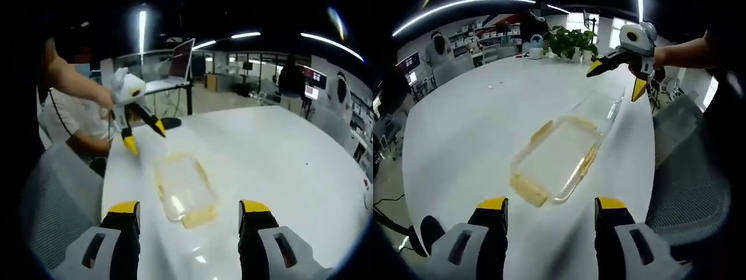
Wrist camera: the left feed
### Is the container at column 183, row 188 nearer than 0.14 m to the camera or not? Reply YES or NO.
NO

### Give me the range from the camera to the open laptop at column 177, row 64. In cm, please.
61.7 cm

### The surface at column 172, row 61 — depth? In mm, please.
700 mm

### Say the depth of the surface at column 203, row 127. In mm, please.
485 mm

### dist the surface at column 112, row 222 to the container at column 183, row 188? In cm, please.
19.8 cm

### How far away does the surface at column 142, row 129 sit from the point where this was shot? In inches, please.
19.3 in

